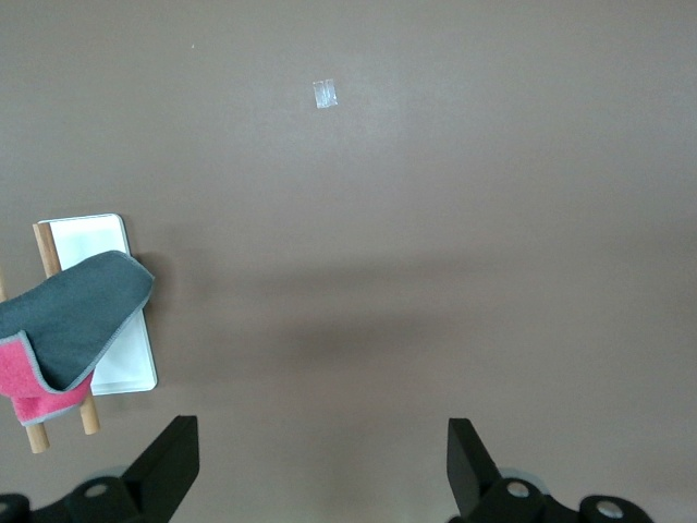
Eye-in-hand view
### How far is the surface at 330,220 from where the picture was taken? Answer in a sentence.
The distance from the camera to the surface at 330,220 is 53.2 cm.

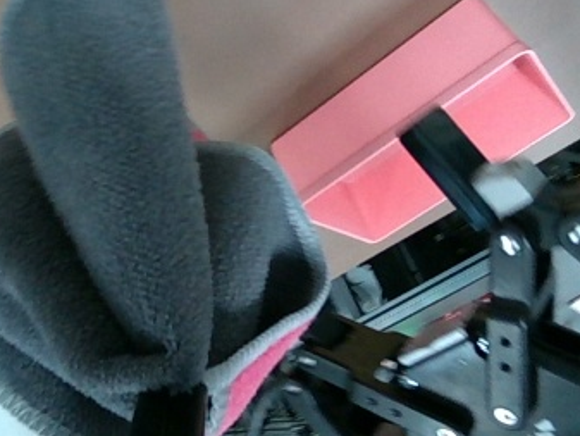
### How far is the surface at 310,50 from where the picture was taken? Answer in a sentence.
The distance from the camera to the surface at 310,50 is 74.1 cm.

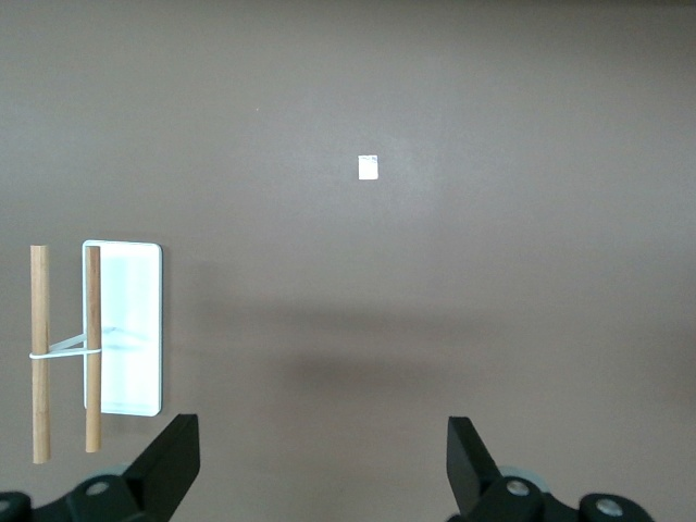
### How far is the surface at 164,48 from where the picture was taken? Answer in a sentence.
The distance from the camera to the surface at 164,48 is 54.2 cm.

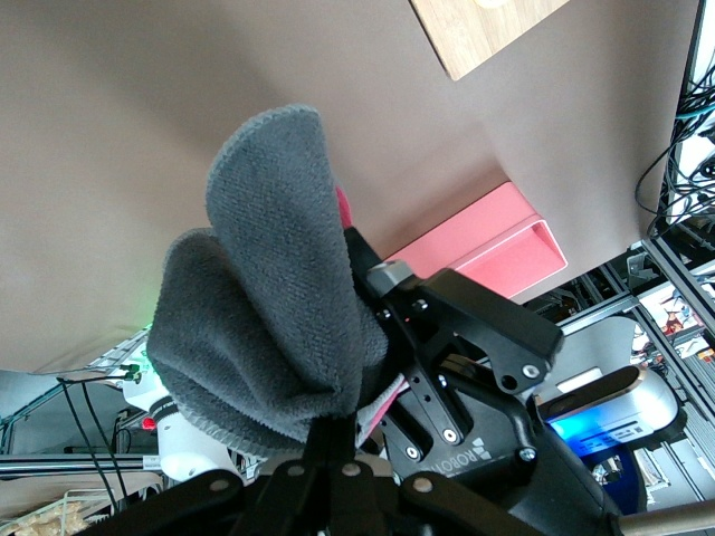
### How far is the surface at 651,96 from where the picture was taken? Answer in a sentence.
The distance from the camera to the surface at 651,96 is 69.2 cm.

